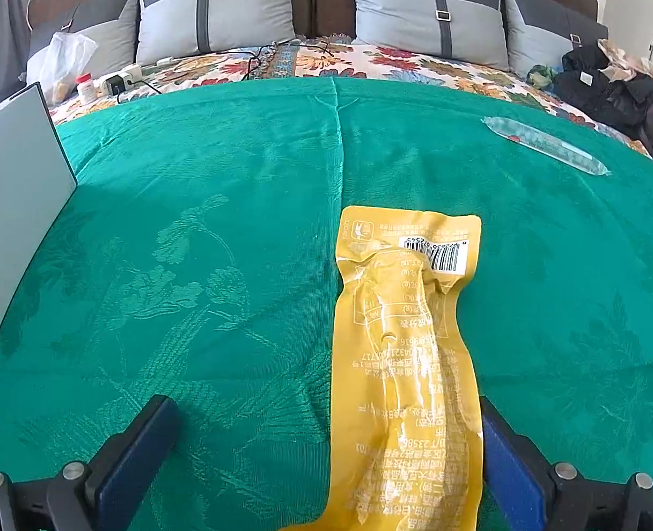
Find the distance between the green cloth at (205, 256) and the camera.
152 millimeters.
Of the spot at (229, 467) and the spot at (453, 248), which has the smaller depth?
The spot at (229, 467).
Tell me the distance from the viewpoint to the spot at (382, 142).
233 millimeters.
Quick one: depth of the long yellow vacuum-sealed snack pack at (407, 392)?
90 millimeters.
